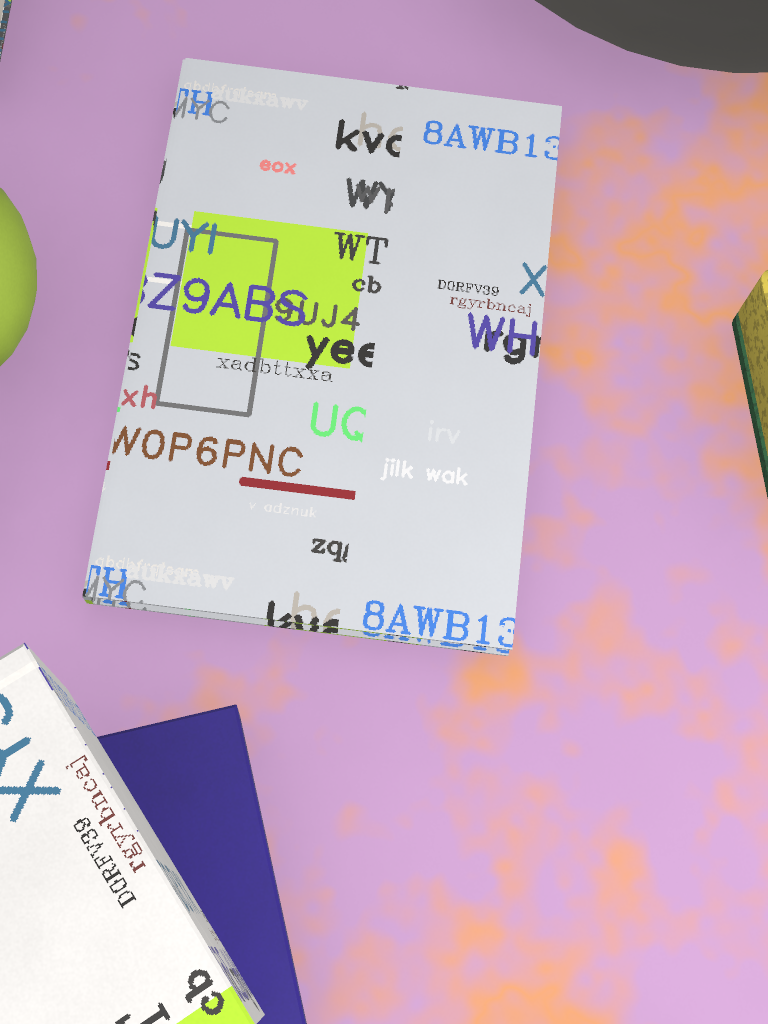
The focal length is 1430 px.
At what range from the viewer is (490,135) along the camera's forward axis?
0.439m

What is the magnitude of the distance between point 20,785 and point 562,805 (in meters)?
0.152

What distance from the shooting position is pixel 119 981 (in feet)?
0.965

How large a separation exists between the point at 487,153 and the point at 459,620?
0.481 ft

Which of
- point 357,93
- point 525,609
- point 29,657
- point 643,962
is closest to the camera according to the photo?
point 29,657

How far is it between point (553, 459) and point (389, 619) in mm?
71

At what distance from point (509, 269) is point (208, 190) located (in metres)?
0.093

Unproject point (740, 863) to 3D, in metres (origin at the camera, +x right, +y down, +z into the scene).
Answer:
(0.096, 0.095, 0.385)

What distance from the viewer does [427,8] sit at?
462mm

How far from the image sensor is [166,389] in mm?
409

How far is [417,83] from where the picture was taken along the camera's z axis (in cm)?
45.3

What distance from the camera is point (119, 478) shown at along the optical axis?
1.313 ft

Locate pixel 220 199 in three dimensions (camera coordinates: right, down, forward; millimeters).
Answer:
(-49, -93, 428)

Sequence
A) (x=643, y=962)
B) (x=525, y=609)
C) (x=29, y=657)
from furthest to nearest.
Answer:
1. (x=525, y=609)
2. (x=643, y=962)
3. (x=29, y=657)

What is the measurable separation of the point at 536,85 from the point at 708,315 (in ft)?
0.307

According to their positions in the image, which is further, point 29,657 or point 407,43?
point 407,43

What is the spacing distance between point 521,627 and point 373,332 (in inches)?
3.77

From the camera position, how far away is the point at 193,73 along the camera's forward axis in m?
0.440

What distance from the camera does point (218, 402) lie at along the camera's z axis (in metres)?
0.408

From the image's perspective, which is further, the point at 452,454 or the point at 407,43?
the point at 407,43

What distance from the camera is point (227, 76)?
1.445 feet

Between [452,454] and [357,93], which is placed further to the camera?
[357,93]

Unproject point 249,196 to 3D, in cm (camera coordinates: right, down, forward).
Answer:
(-4.0, -9.5, 42.8)
